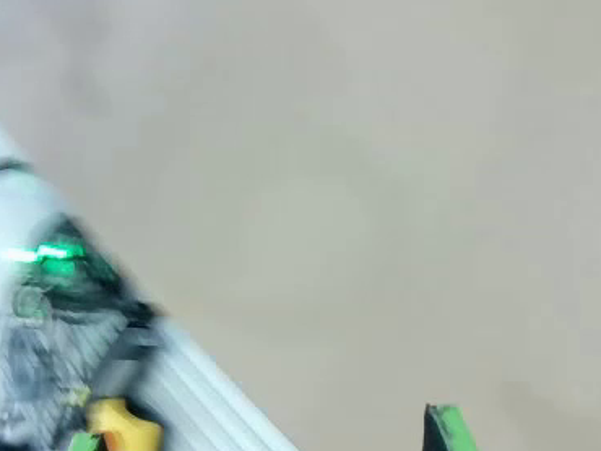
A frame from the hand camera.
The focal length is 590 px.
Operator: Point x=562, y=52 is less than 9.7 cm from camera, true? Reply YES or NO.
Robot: NO.
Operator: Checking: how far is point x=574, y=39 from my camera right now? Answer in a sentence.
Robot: The distance from the camera to point x=574, y=39 is 23.4 cm.
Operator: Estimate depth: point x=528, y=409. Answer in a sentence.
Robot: Seen from the camera, point x=528, y=409 lies at a depth of 26.1 cm.
